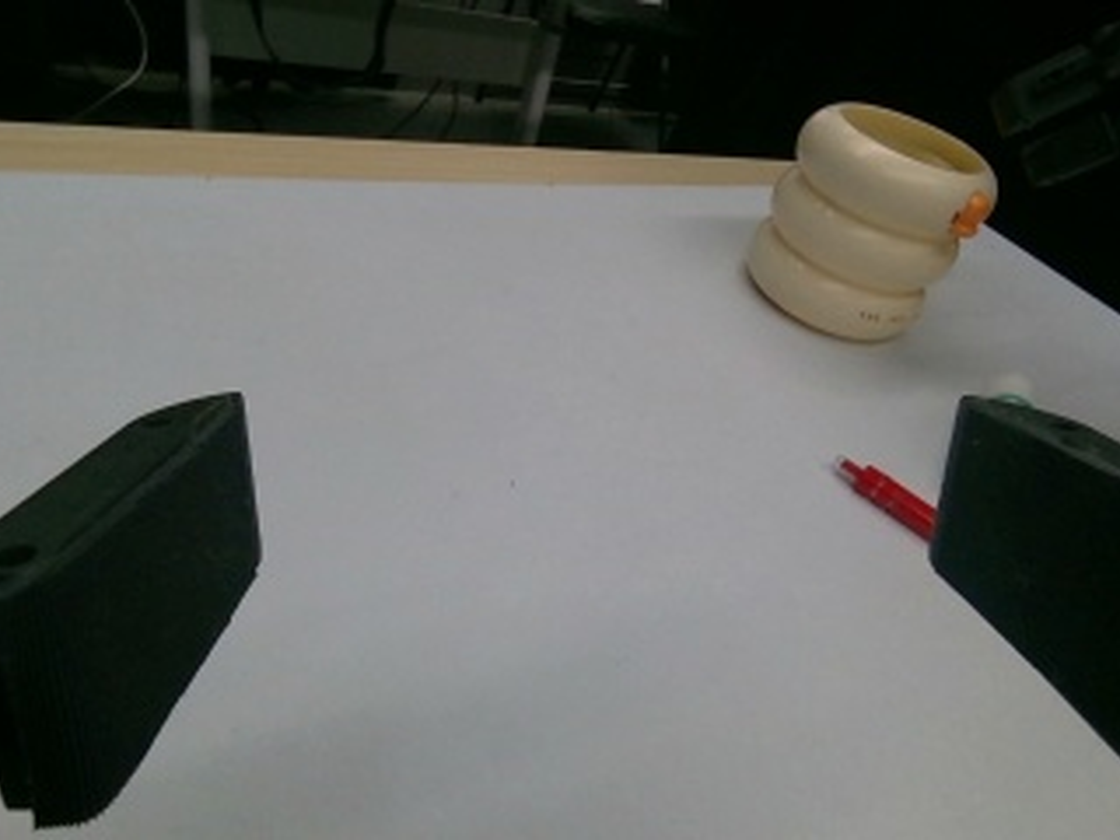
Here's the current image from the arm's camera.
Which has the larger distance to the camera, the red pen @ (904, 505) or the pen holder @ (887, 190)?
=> pen holder
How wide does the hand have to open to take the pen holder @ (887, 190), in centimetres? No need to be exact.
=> 10
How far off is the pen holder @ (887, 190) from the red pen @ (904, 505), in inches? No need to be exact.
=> 6
